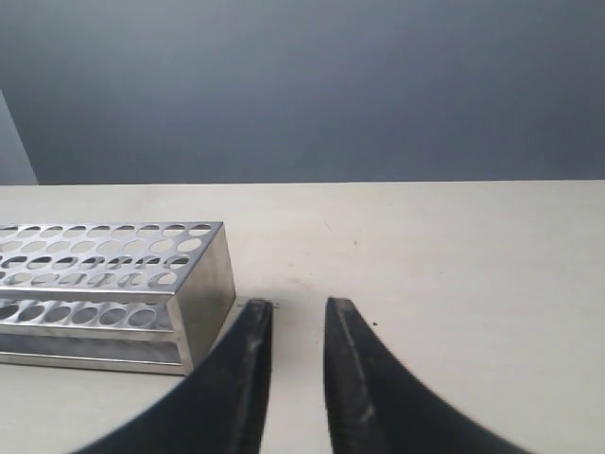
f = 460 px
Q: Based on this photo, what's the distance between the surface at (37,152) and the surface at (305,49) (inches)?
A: Somewhere around 28.0 inches.
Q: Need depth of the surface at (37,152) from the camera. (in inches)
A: 44.7 inches from the camera.
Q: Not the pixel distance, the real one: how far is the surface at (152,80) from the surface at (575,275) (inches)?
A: approx 33.3 inches
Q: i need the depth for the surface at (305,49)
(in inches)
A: The surface at (305,49) sits about 35.1 inches away.
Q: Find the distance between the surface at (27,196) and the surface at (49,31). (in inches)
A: approx 15.5 inches
